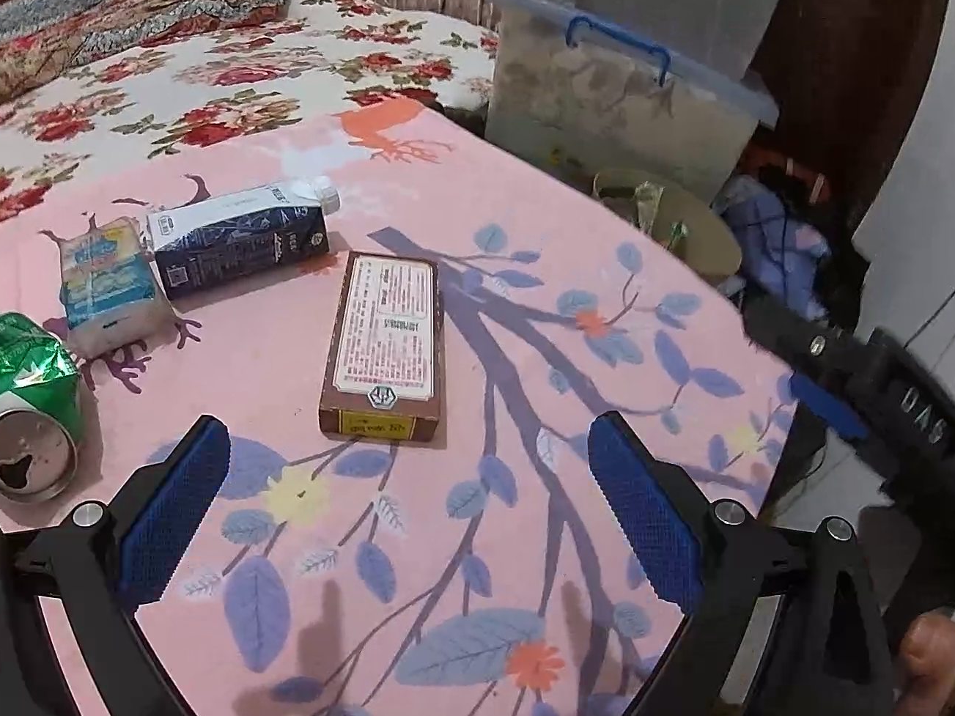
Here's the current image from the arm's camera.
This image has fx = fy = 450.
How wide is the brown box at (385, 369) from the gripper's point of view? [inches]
Approximately 2.4 inches.
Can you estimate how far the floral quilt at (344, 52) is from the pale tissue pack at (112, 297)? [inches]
Approximately 38.4 inches.
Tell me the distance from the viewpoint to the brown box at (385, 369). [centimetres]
Approximately 22.8 centimetres.
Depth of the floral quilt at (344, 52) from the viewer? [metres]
Approximately 0.985 metres.
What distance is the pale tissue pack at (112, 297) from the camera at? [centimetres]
Approximately 22.3 centimetres.
